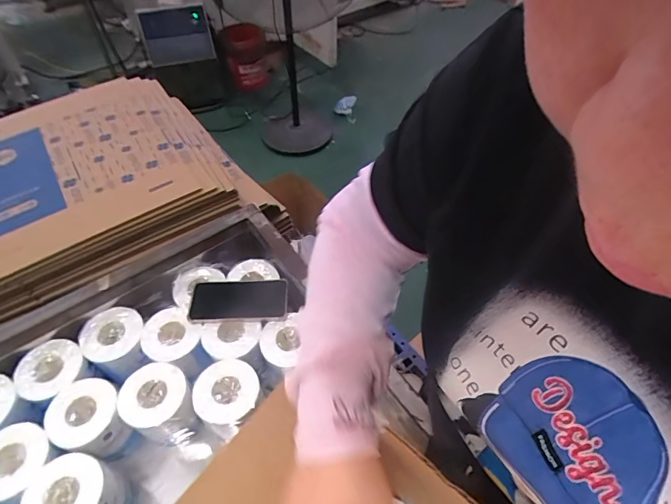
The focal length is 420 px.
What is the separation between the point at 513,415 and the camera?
9.84 inches

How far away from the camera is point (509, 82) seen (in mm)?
234

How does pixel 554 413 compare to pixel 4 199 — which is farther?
pixel 4 199

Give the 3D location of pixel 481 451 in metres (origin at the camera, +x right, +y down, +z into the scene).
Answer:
(0.110, 0.150, 0.314)

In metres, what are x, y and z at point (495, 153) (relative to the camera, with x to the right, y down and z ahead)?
(0.091, -0.056, 0.237)

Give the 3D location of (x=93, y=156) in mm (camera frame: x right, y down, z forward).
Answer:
(-504, -198, 866)

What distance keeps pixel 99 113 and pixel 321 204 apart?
102.9cm

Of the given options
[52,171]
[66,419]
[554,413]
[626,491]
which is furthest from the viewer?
[52,171]

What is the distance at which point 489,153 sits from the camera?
241 millimetres

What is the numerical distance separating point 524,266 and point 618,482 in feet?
0.362

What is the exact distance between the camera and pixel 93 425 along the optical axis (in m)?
0.603

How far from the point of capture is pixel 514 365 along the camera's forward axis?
26.0 cm

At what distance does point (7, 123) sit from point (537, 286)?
1196 millimetres

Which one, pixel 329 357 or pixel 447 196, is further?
pixel 329 357

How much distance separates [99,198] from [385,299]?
0.659 metres

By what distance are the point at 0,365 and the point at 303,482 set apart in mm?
623

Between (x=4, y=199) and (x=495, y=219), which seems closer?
(x=495, y=219)

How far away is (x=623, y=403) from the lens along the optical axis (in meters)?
0.206

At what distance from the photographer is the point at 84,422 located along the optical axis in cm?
60.6

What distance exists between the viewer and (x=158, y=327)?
698mm

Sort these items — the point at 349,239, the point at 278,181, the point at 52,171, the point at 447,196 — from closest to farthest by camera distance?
1. the point at 447,196
2. the point at 349,239
3. the point at 52,171
4. the point at 278,181

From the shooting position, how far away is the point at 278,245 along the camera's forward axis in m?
0.755

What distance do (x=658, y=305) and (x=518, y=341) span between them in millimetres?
75
